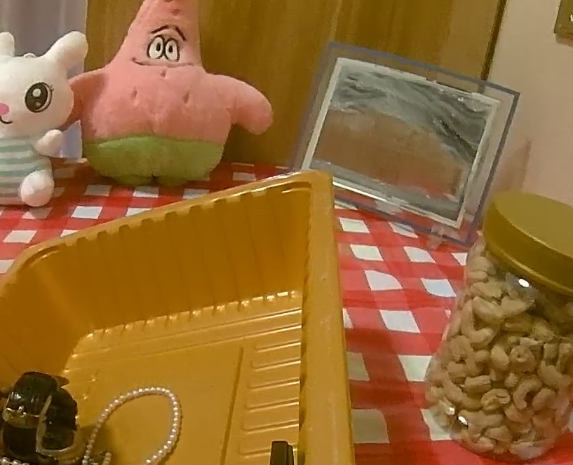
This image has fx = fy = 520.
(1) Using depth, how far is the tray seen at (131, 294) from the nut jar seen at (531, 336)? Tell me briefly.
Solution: Best guess: 21.9 cm.
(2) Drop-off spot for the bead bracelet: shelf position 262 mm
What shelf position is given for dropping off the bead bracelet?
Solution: 262 mm
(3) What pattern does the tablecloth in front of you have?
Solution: Red and white checks
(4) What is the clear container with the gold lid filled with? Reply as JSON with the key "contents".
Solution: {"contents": "cashew nuts"}
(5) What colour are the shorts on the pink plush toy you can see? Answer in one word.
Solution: Green
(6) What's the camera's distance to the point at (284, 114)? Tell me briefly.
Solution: It's roughly 63.3 cm from the lens.
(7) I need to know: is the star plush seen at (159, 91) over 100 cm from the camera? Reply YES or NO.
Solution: NO
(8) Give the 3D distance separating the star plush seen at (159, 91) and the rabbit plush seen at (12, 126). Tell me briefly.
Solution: I'd say 14.8 cm.
